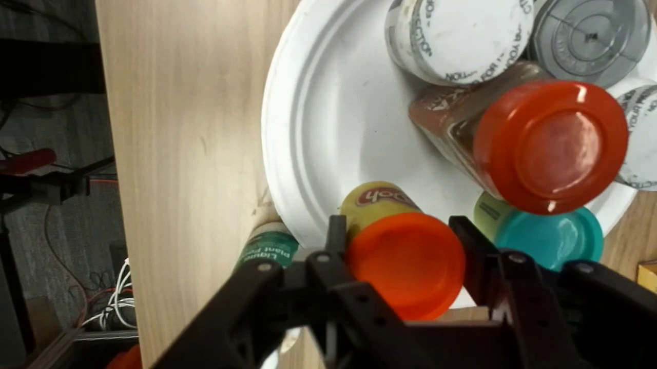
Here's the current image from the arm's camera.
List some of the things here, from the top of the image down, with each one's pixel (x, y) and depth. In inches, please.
1. white-topped bottle: [461, 42]; 5.1 in
2. gray-lidded jar: [599, 42]; 5.8 in
3. white paper plate: [335, 120]; 8.7 in
4. red-capped spice jar: [538, 144]; 4.6 in
5. red-handled tool: [26, 162]; 17.3 in
6. teal-lidded Play-Doh can: [552, 241]; 7.3 in
7. white cable: [102, 317]; 59.7 in

